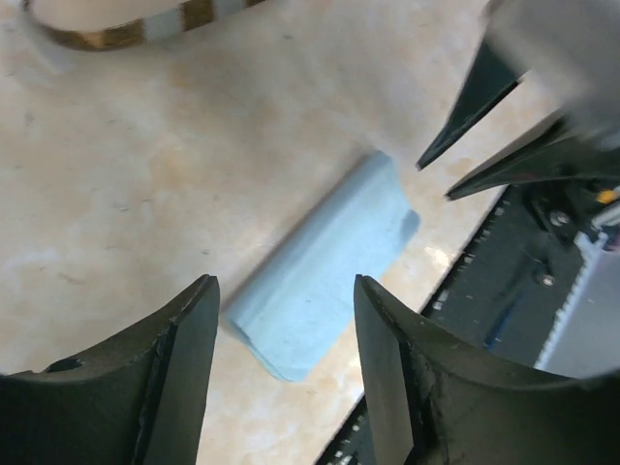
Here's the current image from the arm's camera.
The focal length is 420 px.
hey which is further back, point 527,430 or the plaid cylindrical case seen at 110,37 That's the plaid cylindrical case seen at 110,37.
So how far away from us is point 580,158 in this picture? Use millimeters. 163 mm from the camera.
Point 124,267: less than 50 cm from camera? yes
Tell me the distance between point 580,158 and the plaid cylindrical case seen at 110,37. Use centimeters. roughly 18.1 cm
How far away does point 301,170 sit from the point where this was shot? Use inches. Close to 9.7 in.
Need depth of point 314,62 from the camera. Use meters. Around 0.253 m.
